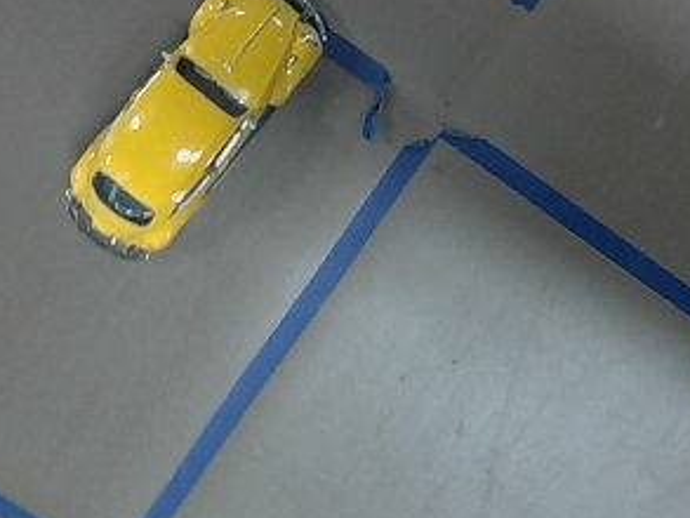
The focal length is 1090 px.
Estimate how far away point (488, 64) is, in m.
0.442
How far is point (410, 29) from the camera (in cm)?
44.0
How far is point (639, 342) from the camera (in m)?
0.458
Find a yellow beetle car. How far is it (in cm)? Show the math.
Pixel: (144, 175)
Endpoints: (151, 77), (242, 149)
Span in the image = √((242 - 151)² + (149 - 77)²) = 116 px
Actual span ≈ 4.3 cm
Depth = focal length × actual span / span in the image = 1090 × 4.3 / 116 = 40.4 cm
